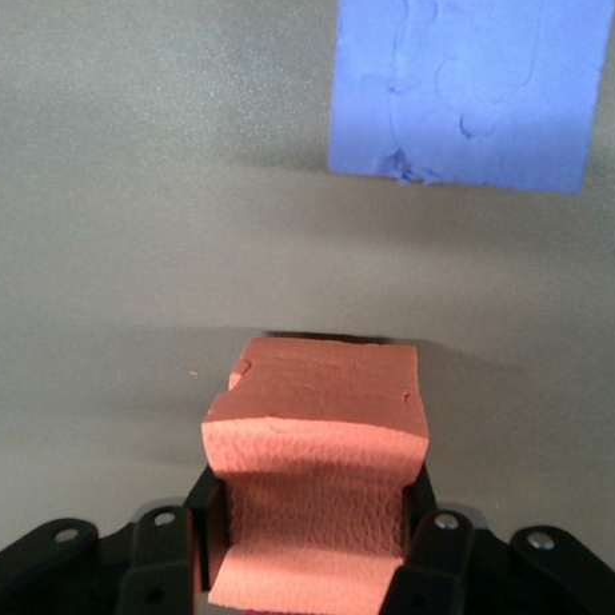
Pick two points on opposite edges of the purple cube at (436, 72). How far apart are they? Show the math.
Physical size ≈ 6.0 cm
Opposite edges: (335, 65), (597, 84)
Size in pixels = √((597 - 335)² + (84 - 65)²) = 263 px
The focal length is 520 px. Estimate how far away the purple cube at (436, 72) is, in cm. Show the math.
Depth = focal length · physical size / size in pixels = 520 · 6.0 / 263 = 11.9 cm
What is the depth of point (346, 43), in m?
0.117
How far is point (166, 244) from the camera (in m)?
0.191
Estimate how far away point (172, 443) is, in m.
0.215
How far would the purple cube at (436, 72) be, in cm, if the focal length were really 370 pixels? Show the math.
Depth = focal length · physical size / size in pixels = 370 · 6.0 / 263 = 8.4 cm
